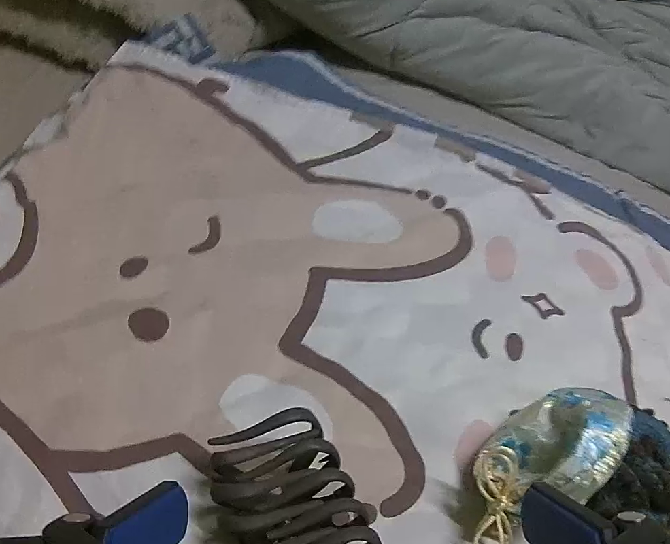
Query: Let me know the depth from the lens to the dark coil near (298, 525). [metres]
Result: Estimated at 0.194 metres.
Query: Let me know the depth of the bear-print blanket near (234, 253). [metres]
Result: Estimated at 0.342 metres.
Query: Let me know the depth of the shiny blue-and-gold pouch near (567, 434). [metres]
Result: Estimated at 0.232 metres.
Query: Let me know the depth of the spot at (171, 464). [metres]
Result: Estimated at 0.234 metres.
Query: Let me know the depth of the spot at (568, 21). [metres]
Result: Estimated at 0.663 metres.
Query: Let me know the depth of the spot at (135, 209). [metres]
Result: Estimated at 0.345 metres.
